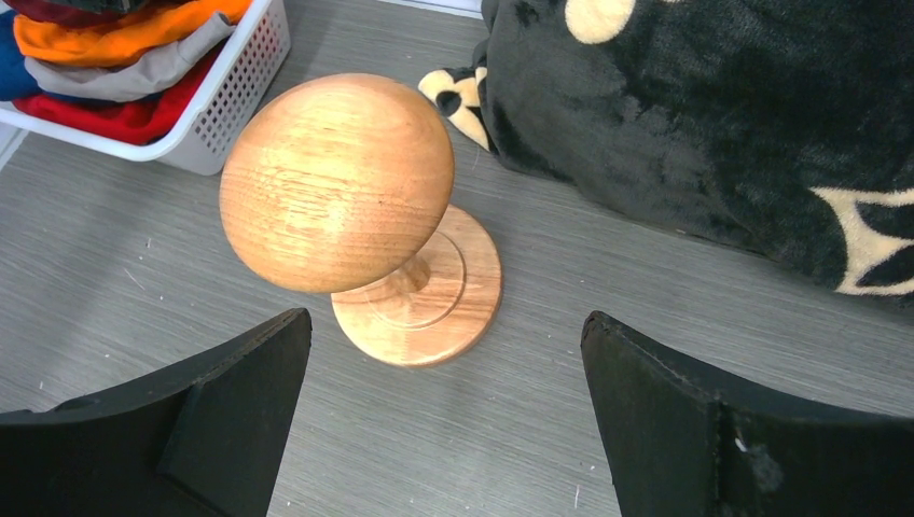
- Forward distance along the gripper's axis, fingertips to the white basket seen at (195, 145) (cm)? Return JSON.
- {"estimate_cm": 28.8}
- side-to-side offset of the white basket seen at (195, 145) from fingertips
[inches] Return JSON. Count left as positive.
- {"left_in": 9.4}
